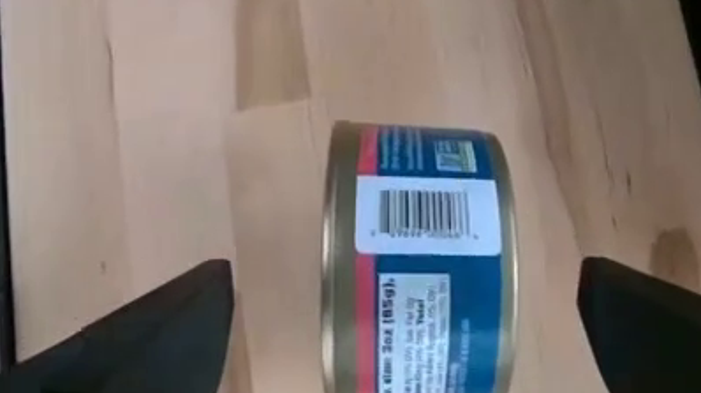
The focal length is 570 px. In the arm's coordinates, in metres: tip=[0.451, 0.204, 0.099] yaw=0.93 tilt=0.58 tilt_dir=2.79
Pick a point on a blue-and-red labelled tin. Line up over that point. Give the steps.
Blue-and-red labelled tin: at (421, 226)
Spot straight below the gripper: (421, 286)
Offset right in the picture ≈ 0.000 m
Offset up in the picture ≈ 0.014 m
Picture right, in the arm's axes = (cos(yaw), sin(yaw)) = (cos(0.93), sin(0.93)) = (0.598, 0.802)
Picture up, in the arm's axes = (-sin(yaw), cos(yaw)) = (-0.802, 0.598)
Move = offset right × picture right + offset up × picture up = 0.000 × (0.598, 0.802) + 0.014 × (-0.802, 0.598) = (-0.011, 0.008) m
New position = tip + move = (0.451, 0.204) + (-0.011, 0.008) = (0.440, 0.212) m
Distance to move = √((-0.011)² + 0.008²) = 0.014 m
Lined up before the move (within 0.02 m)? 0.014 < 0.02, so yes
